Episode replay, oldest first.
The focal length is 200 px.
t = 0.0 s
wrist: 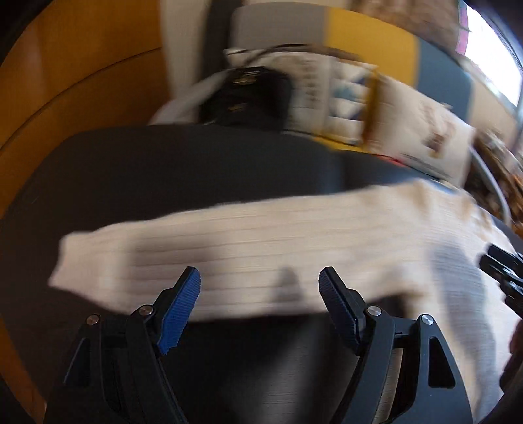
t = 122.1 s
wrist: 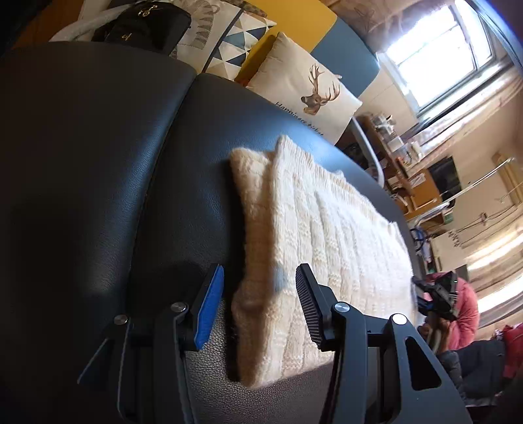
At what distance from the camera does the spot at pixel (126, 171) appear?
13.6cm from the camera.
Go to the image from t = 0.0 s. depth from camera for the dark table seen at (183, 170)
The depth is 22.8cm.
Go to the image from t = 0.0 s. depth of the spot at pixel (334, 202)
Approximately 17.5cm.
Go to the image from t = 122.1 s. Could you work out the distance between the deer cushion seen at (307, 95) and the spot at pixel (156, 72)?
~62.1cm
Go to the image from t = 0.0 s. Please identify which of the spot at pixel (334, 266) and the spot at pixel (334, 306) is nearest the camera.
The spot at pixel (334, 306) is in front.
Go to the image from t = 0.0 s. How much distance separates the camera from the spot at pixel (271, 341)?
Looks like 11.6cm.
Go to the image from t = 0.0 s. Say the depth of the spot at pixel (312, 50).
Looks like 47.6cm.
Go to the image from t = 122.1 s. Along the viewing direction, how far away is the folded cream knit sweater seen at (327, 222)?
Somewhere near 18.8cm.
